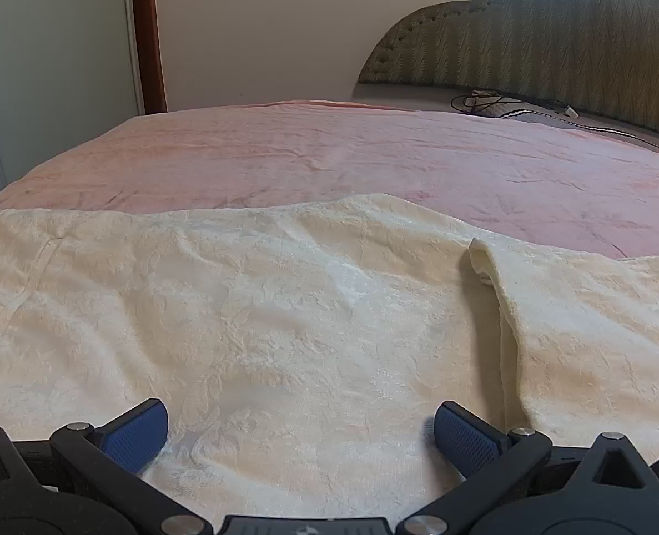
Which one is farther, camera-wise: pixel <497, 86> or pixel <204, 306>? That would be pixel <497, 86>.
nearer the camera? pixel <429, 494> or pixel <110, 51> The nearer one is pixel <429, 494>.
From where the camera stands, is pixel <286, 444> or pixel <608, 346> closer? Pixel <286, 444> is nearer.
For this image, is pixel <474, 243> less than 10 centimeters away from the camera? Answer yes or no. No.
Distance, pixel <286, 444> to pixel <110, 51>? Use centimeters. Close to 150.4 centimeters.
